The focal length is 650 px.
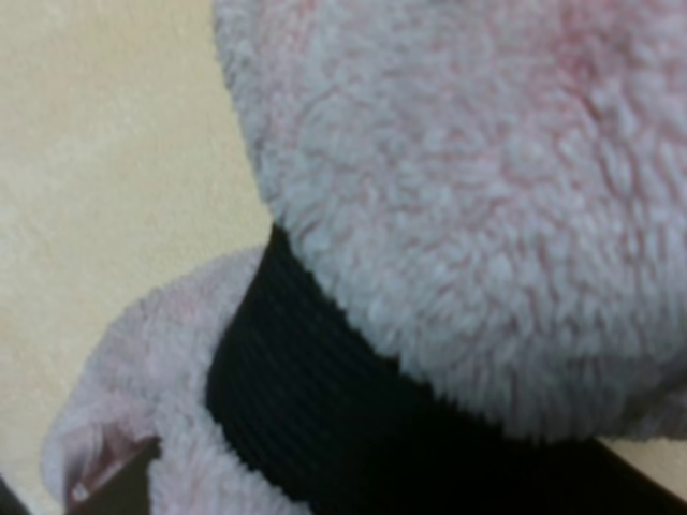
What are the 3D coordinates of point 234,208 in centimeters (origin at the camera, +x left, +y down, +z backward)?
(3.7, -1.7, -21.6)

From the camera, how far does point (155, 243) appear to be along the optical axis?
22.3 centimetres

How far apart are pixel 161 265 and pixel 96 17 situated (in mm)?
83

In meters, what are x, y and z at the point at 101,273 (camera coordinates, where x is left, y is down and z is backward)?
(0.085, 0.005, -0.228)

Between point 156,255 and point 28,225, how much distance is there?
0.05 m

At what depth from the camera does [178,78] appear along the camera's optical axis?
0.698 feet

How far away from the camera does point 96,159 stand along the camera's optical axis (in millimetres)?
222

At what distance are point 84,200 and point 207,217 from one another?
0.04m

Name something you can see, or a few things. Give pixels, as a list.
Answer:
- towel [484,204]

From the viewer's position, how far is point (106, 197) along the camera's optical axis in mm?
223

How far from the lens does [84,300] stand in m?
0.23

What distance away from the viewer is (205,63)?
21.0 centimetres

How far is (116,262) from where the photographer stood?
0.23 m

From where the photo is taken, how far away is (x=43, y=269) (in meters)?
0.23
